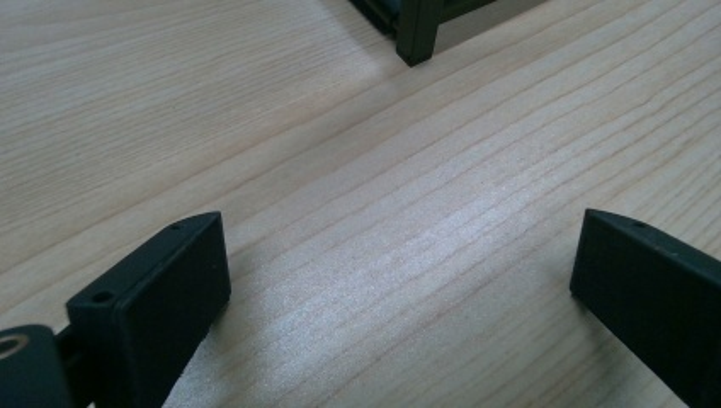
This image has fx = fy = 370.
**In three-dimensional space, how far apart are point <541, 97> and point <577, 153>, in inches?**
1.3 inches

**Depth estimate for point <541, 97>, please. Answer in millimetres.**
176 millimetres

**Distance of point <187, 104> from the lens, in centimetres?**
17.2 centimetres

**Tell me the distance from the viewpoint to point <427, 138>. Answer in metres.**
0.164 metres

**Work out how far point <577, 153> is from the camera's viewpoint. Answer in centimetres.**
16.2 centimetres

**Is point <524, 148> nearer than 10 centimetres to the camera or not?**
no

